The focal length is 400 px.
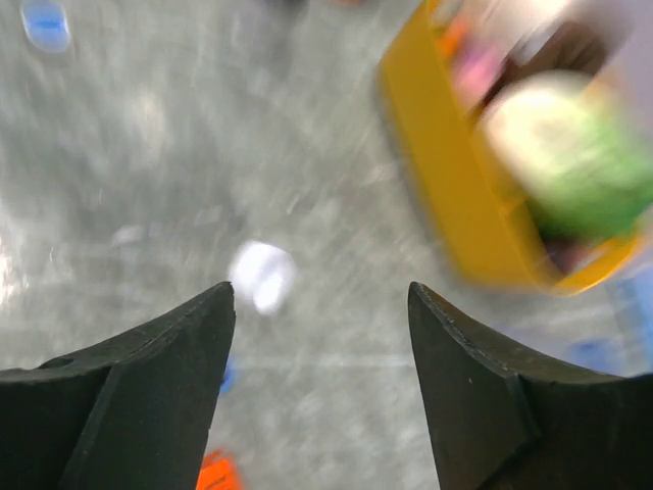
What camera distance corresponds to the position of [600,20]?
0.345m

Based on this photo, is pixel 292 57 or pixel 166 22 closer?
pixel 166 22

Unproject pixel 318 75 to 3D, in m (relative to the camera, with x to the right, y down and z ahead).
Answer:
(-0.016, -0.173, 0.413)

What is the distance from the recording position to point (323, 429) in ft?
1.150

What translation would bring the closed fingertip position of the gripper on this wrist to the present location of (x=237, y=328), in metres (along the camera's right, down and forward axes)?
(-0.075, 0.053, 0.184)

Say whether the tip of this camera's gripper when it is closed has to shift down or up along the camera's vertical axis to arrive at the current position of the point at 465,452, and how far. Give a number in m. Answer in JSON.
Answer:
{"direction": "down", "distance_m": 0.025}

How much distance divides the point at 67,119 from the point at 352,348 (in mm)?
303

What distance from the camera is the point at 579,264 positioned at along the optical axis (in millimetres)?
395

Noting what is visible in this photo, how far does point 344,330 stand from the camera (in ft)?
1.232

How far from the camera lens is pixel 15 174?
0.285 meters

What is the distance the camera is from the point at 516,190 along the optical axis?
0.365 metres

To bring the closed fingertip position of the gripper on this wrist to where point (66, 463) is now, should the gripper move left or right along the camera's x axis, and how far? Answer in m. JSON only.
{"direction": "left", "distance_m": 0.037}

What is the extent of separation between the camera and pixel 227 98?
36.5cm

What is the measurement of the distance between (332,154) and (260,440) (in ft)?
0.878

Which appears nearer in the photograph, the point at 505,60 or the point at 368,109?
the point at 505,60

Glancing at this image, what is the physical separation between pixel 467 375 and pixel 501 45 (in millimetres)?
371

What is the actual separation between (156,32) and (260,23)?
10.0 cm

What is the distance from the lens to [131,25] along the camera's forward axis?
339mm

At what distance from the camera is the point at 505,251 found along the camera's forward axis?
348 mm

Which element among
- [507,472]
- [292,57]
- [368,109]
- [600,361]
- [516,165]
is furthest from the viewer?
[600,361]

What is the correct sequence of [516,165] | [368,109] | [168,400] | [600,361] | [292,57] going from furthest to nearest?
[600,361], [368,109], [292,57], [516,165], [168,400]

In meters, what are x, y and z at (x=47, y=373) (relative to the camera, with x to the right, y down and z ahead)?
(-0.047, 0.022, 0.066)

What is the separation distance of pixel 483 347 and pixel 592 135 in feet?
1.083

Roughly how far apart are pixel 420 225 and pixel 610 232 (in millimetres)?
175

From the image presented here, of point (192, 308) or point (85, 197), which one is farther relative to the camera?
point (85, 197)

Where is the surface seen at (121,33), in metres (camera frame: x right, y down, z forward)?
(-0.179, -0.176, 0.334)

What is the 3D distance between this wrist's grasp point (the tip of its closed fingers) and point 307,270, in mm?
222
